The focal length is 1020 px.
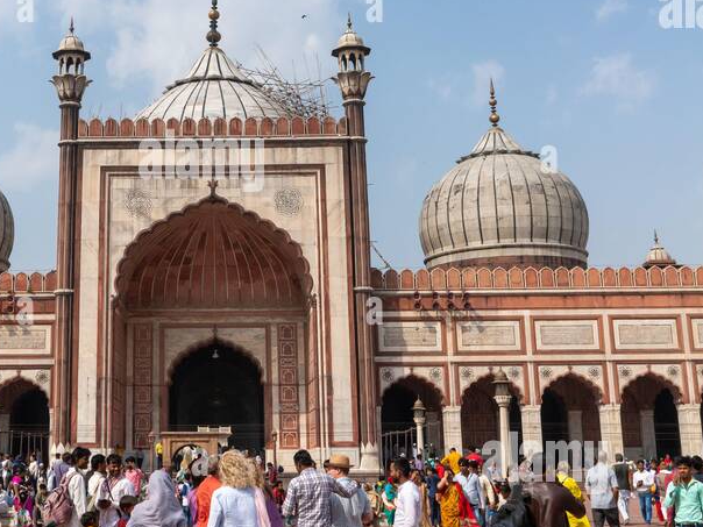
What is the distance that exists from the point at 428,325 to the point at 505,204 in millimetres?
9011

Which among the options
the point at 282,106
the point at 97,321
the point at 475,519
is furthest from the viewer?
the point at 282,106

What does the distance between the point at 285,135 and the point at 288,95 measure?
8.52 metres

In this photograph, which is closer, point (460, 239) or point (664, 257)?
point (460, 239)

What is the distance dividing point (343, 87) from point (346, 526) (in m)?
23.4

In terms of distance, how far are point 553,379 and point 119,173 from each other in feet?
46.0

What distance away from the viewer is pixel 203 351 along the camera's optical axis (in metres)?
31.9

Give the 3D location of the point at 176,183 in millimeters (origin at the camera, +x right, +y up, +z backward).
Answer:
(-5070, 2321, -29247)

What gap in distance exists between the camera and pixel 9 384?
29.1 metres

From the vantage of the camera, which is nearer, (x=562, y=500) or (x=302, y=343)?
(x=562, y=500)

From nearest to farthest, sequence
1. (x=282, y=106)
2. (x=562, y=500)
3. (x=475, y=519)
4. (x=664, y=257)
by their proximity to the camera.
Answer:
(x=562, y=500), (x=475, y=519), (x=282, y=106), (x=664, y=257)

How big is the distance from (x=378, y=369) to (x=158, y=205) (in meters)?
7.97

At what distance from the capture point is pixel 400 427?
33033 millimetres

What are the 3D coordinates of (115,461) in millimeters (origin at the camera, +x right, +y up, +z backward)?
(-2553, -2152, -10965)

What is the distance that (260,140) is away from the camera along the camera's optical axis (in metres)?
29.8

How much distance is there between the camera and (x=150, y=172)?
95.3ft

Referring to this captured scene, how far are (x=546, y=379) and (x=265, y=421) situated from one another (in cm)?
830

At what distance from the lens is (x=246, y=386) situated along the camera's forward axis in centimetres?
3226

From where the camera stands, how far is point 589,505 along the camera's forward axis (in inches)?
542

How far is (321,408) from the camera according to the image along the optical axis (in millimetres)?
27952

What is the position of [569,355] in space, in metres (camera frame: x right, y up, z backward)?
(6.28, -2.67, -31.43)

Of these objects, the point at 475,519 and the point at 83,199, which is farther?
the point at 83,199

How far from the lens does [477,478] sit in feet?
44.3
